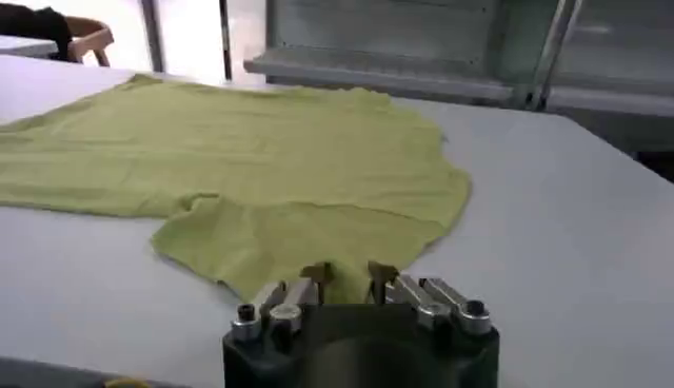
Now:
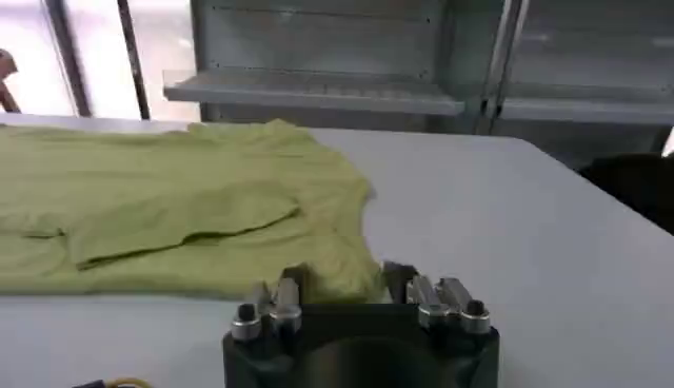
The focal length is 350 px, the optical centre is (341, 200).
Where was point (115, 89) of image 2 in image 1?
[188, 61]
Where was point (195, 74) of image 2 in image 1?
[265, 50]
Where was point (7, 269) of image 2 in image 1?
[230, 159]
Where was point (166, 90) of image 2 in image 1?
[245, 63]
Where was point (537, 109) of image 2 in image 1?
[583, 99]
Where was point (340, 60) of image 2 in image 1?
[397, 44]
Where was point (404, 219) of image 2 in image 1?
[469, 158]
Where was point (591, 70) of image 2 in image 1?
[644, 64]
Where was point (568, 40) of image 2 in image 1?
[623, 34]
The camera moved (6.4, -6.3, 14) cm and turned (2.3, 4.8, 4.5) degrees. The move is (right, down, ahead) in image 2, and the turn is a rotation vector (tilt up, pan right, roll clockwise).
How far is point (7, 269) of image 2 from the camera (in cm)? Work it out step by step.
Match in image 1: (230, 159)
Lens distortion: small
With the camera's turn undone = (230, 159) rotated by (-2.3, -4.8, -4.5) degrees = (195, 182)
Parallax in x = 195 - 7 = 188 px
Pixels from centre = 195 - 341 = -146 px
Depth = (focal length × move right - pixels from centre × move ahead) / parallax = (350 × 6.4 - (-146) × 14) / 188 = (2240 - (-2044)) / 188 = 4284 / 188 = 22.8 cm
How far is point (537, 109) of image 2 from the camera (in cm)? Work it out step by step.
Match in image 1: (583, 99)
Lens distortion: small
With the camera's turn undone = (583, 99) rotated by (-2.3, -4.8, -4.5) degrees = (532, 102)
Parallax in y = 102 - 109 = -7 px, too small to triangulate
Depth ≈ 110.1 cm
